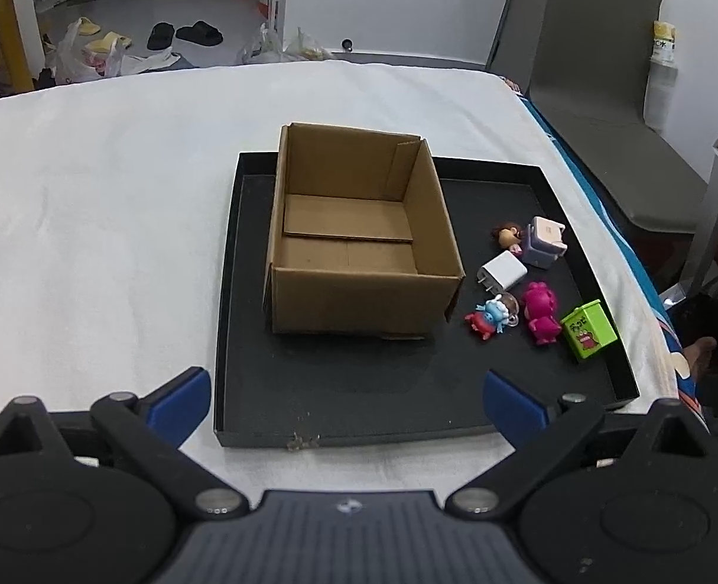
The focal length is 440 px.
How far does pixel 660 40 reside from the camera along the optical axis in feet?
2.637

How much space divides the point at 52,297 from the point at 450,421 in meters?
0.433

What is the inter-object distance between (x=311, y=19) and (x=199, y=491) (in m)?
1.811

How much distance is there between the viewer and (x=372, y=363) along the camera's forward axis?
0.415 metres

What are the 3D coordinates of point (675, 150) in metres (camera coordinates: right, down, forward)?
(0.859, -0.364, 0.924)

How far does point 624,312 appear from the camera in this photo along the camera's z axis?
1.565 ft

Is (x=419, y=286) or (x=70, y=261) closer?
(x=419, y=286)

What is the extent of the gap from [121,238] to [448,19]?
169.1 centimetres

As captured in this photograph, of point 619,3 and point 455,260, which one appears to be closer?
point 455,260

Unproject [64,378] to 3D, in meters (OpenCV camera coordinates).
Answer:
(-0.283, 0.088, 0.354)

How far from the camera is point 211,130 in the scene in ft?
1.973

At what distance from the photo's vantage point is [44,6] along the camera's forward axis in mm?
1915

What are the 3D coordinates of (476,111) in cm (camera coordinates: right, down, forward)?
(20.9, -31.5, 71.7)

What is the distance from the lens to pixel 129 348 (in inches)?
15.19

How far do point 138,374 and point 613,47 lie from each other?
117.6 cm

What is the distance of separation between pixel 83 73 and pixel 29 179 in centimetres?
108.7

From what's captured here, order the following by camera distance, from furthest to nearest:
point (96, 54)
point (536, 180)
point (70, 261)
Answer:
point (96, 54), point (536, 180), point (70, 261)

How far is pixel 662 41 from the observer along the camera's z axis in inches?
31.57

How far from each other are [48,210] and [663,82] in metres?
1.364

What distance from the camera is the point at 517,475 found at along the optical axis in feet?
0.223

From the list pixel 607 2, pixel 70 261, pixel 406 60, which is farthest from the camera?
pixel 406 60

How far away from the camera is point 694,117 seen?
0.834 meters

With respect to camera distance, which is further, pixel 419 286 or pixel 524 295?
pixel 524 295
